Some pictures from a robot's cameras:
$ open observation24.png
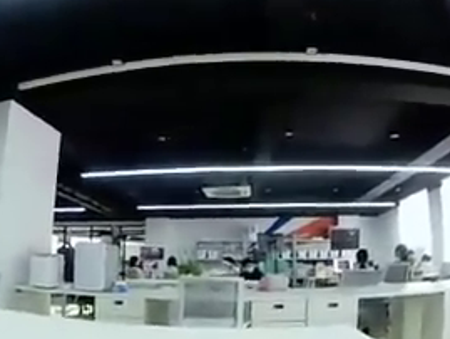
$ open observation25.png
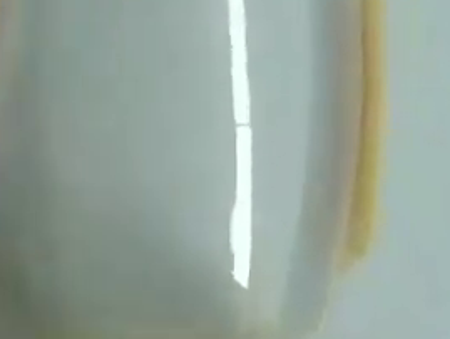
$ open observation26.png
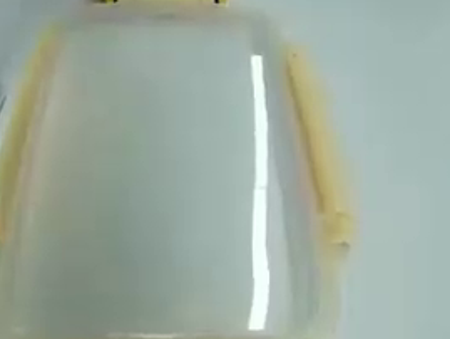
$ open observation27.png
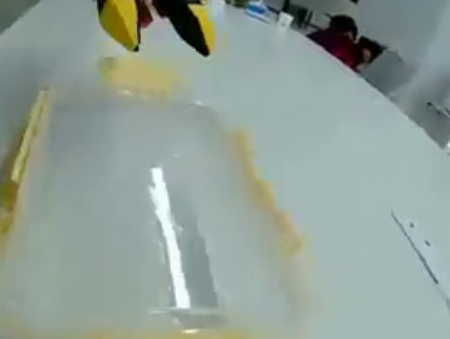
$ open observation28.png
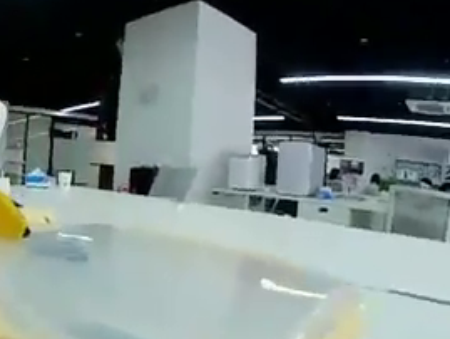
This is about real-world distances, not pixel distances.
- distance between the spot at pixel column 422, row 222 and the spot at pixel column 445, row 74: 3.26 metres.
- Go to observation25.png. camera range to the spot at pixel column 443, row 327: 0.17 metres.
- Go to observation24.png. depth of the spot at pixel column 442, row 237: 5.18 metres.
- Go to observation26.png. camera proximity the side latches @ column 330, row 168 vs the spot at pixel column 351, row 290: The spot at pixel column 351, row 290.
